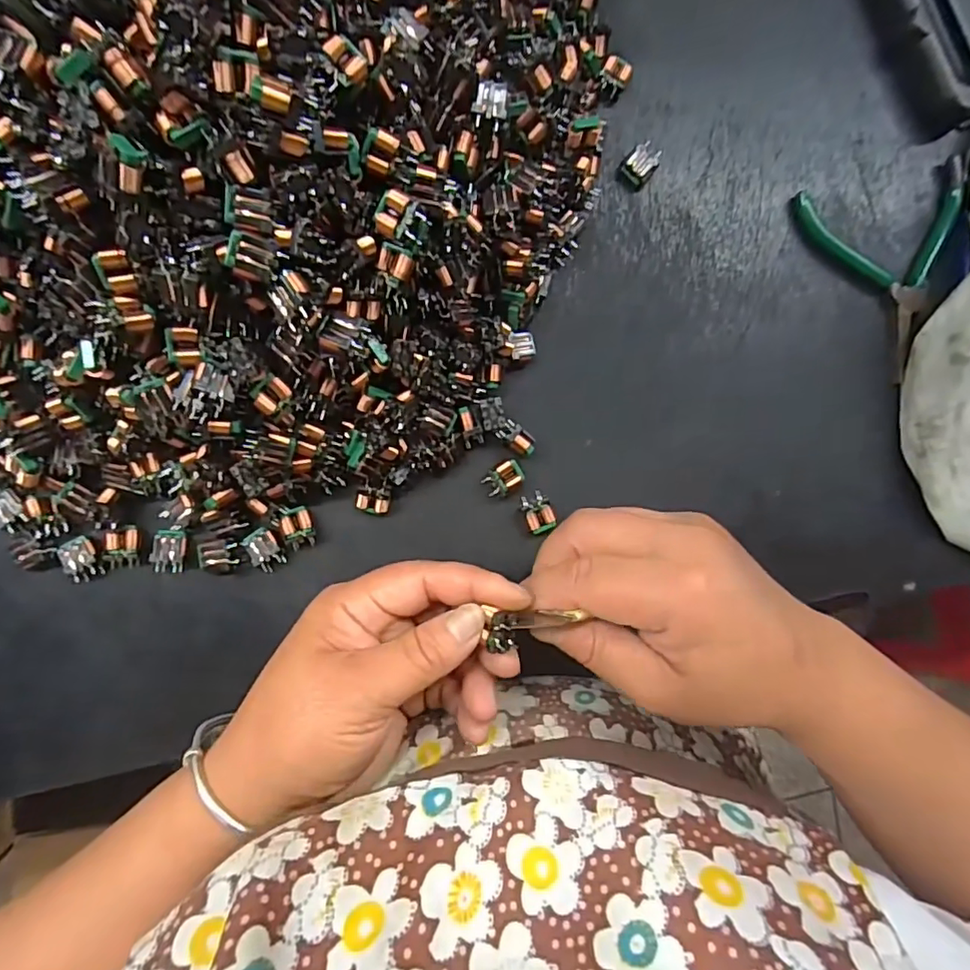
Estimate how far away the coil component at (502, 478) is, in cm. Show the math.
Edges: (487, 494), (523, 472)
Actual span: about 2.1 cm
Apparent span = sqrt((523 - 487)^2 + (494 - 472)^2) = 42 px
Focal length: about 580 px
Distance from the camera = focal length * actual span / apparent span = 580 * 2.1 / 42 = 29.0 cm
